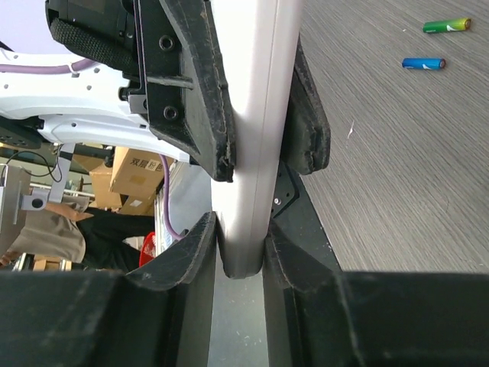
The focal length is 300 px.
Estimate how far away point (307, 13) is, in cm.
50.9
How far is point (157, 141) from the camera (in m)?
0.389
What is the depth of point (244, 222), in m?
0.102
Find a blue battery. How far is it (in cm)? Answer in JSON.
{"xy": [413, 63], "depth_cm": 31.1}
